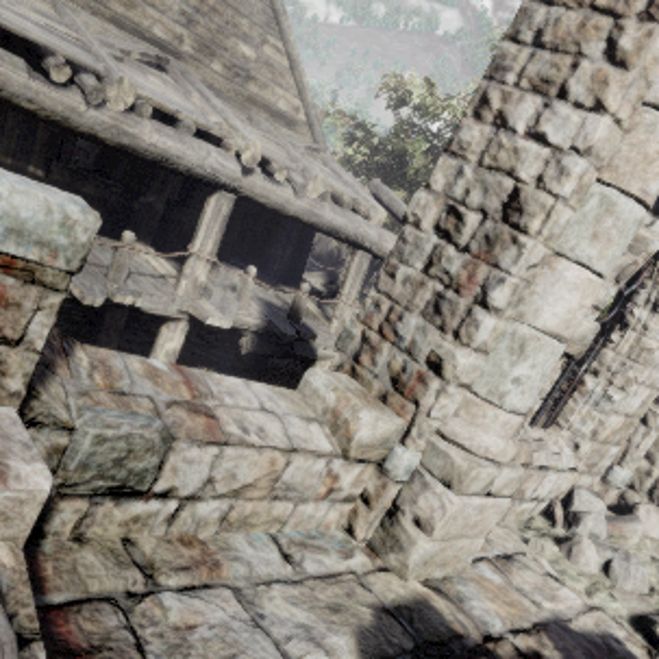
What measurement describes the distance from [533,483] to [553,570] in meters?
1.12

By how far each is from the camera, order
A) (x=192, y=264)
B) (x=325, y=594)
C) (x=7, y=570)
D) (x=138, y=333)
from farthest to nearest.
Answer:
(x=138, y=333)
(x=192, y=264)
(x=325, y=594)
(x=7, y=570)

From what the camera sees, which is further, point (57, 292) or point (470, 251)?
point (470, 251)

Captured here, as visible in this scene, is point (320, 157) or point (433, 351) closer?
point (433, 351)

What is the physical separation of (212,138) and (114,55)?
173 cm

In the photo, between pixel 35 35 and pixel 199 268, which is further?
pixel 199 268

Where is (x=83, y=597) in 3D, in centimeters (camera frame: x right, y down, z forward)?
(-144, 157, 390)

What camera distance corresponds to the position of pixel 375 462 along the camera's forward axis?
5957mm

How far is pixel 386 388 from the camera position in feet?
20.4

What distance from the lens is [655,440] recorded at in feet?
32.6

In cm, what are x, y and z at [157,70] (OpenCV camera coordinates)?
(-273, -404, 1150)

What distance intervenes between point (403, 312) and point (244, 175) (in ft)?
19.6

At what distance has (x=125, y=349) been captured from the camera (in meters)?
13.9

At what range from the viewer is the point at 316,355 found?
44.4 feet

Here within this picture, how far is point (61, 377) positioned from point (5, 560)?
1.78 meters

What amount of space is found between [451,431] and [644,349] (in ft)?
13.5

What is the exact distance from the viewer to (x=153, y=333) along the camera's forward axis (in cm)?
1424

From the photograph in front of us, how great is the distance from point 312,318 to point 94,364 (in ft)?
34.8

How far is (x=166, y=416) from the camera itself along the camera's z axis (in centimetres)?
462

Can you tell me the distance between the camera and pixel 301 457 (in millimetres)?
5407

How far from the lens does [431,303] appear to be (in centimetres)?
607

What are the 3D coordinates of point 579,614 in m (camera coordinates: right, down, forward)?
(2.63, 3.01, 7.07)

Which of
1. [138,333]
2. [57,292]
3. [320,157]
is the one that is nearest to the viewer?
[57,292]
